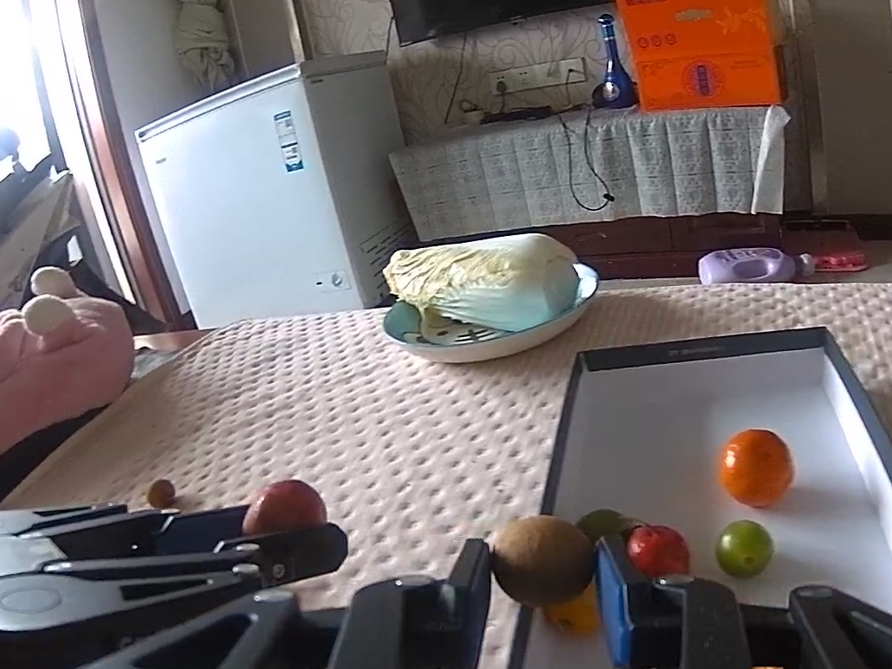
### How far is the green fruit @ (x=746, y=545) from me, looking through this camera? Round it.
27 centimetres

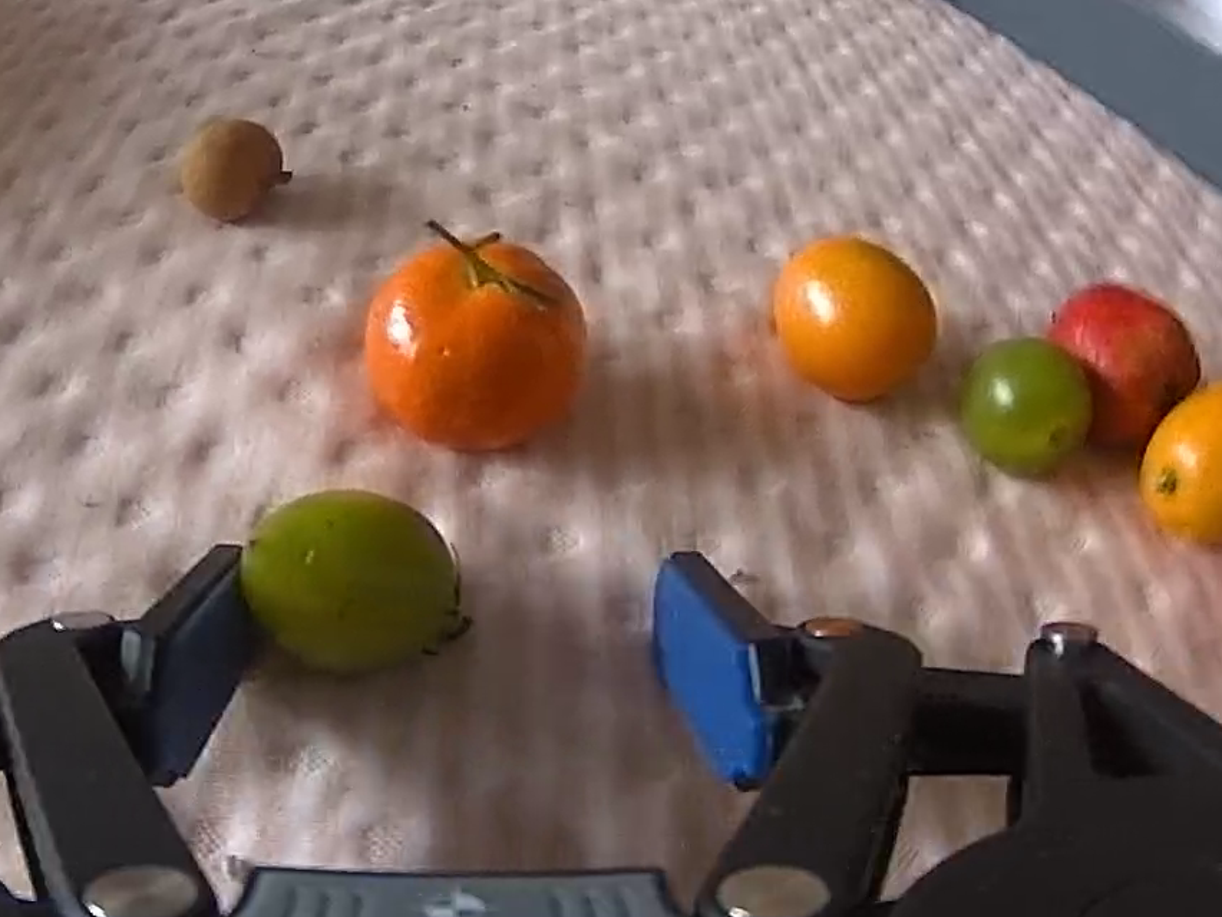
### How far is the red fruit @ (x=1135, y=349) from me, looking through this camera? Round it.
18 centimetres

